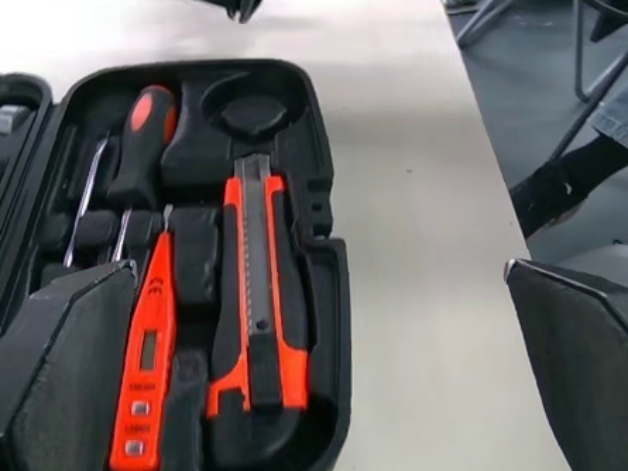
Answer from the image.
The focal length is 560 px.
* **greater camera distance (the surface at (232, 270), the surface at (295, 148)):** The surface at (295, 148)
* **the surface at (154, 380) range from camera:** 19.7 centimetres
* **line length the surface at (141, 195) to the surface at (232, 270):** 6.2 centimetres
